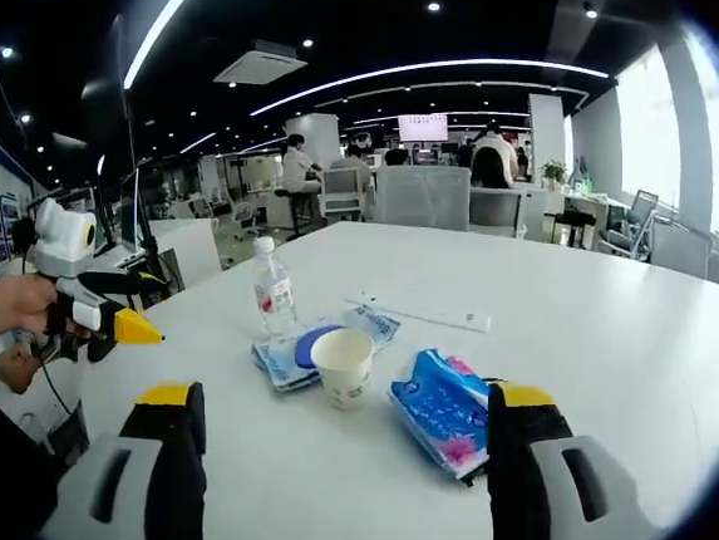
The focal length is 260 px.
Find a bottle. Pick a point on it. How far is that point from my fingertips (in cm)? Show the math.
Where the fingertips would meet: pixel (360, 376), depth ≈ 12.8 cm
Bottle: pixel (271, 276), depth ≈ 40.9 cm
Ahead = object depth - fingertip depth = 40.9 - 12.8 = 28.1 cm
Right of the fingertips ≈ -11.7 cm
Down from the fingertips ≈ -4.2 cm
Distance = sqrt(ahead^2 + right^2 + down^2) = sqrt(28.1^2 + (-11.7)^2 + (-4.2)^2) = 30.7 cm
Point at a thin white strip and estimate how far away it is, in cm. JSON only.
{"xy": [458, 62], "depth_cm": 270.9}
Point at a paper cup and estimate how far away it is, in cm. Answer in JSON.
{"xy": [344, 351], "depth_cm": 31.7}
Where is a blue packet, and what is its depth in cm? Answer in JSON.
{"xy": [441, 408], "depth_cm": 23.3}
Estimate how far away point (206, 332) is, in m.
0.498
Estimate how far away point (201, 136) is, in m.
4.987
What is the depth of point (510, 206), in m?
1.391
